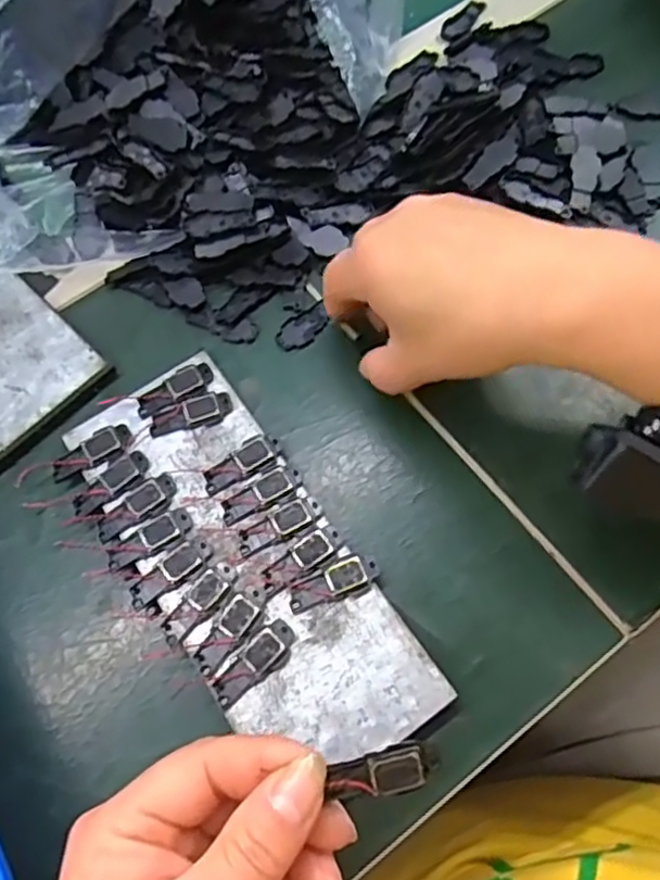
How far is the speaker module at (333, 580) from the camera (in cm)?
28.8
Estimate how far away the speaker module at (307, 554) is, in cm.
29.5
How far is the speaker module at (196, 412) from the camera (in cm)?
32.6
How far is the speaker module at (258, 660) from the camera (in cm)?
27.7
